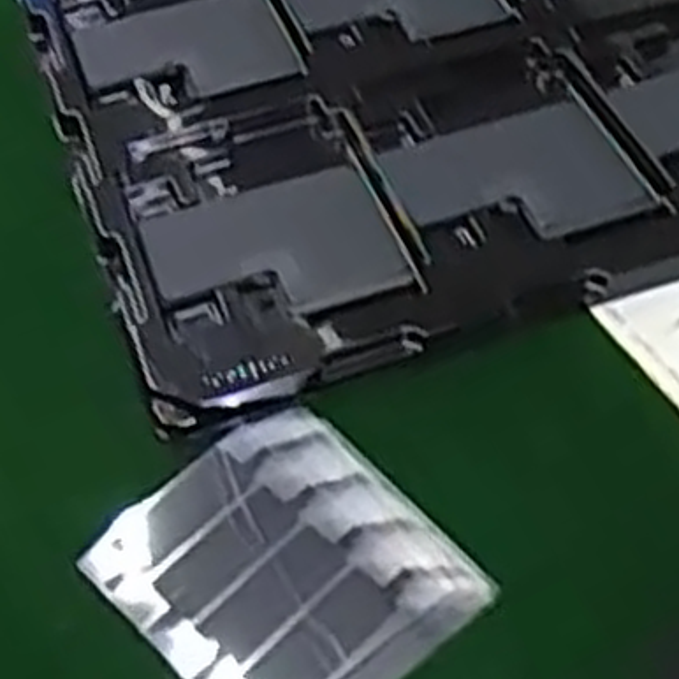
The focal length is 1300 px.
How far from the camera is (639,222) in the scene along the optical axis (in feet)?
1.611

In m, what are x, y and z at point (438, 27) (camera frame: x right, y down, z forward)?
(0.045, -0.140, 0.573)

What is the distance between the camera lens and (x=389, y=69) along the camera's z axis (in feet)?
1.814

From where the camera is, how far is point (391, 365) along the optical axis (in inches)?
18.09

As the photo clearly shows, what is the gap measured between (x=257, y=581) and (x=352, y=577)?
1.16 inches

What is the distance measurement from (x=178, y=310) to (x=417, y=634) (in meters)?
0.149

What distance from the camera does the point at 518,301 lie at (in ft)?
1.538

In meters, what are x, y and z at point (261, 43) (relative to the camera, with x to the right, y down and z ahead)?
(-0.034, -0.130, 0.560)

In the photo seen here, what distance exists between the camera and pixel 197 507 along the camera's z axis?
424 mm

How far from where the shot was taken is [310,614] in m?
0.401

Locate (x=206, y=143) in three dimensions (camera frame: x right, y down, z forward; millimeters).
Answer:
(-55, -81, 529)

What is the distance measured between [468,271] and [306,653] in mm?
155

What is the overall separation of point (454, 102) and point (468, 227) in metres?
0.073

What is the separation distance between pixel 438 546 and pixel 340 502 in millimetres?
34

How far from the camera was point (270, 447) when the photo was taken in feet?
1.442

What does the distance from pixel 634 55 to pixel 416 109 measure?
0.102 meters

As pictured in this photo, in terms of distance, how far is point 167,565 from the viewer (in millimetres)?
414

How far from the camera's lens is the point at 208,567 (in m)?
0.413
